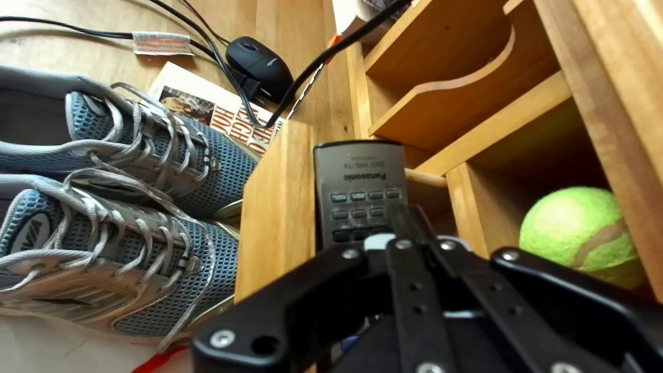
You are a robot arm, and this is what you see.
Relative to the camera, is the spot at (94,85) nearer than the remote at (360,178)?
No.
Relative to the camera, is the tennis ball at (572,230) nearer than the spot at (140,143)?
Yes.
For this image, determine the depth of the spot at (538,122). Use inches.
Roughly 8.4 in.
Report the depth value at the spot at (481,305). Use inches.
Roughly 3.6 in.
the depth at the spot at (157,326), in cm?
Roughly 29.0 cm.
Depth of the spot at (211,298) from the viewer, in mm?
Roughly 303 mm.
